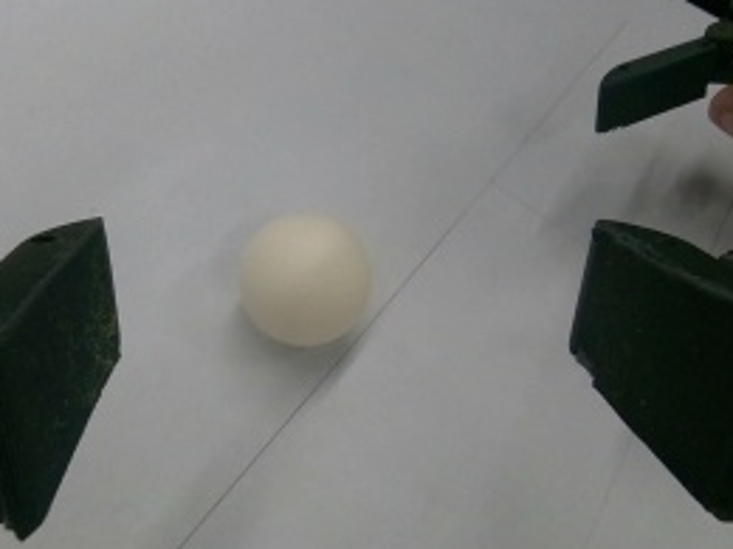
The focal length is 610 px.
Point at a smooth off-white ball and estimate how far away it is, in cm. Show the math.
Pixel: (305, 266)
Edges: (241, 280), (370, 280)
Size in the image = 370 - 241 = 129 px
Physical size ~ 3.8 cm
Depth = focal length * physical size / size in the image = 610 * 3.8 / 129 = 18.0 cm
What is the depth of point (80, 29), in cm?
25.3
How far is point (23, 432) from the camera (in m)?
0.076
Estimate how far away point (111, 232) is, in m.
0.204
